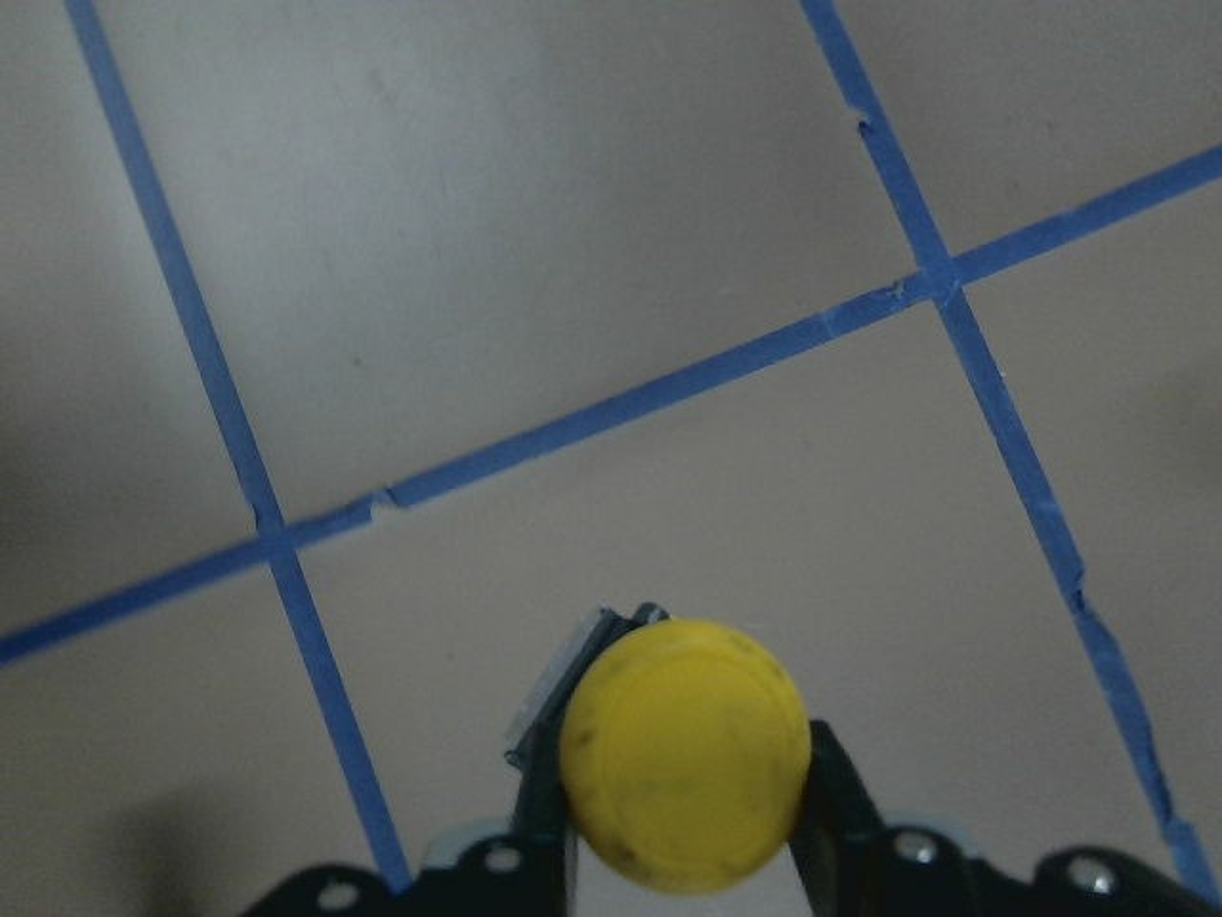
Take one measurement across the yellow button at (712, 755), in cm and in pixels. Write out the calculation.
Actual size ≈ 3.9 cm
Opposite edges: (562, 755), (810, 755)
Size in the image = 810 − 562 = 248 px
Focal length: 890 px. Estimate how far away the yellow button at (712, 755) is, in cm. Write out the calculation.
Depth = focal length × actual size ÷ size in the image = 890 × 3.9 ÷ 248 = 14.0 cm
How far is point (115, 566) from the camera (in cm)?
31.1
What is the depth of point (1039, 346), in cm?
28.8
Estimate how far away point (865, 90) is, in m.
0.298
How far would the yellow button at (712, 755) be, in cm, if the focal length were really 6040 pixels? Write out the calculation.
Depth = focal length × actual size ÷ size in the image = 6040 × 3.9 ÷ 248 = 95.0 cm
